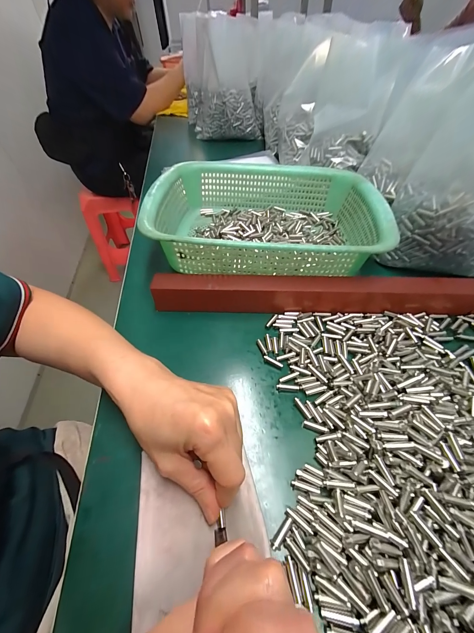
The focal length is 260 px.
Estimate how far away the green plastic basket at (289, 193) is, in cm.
36.0
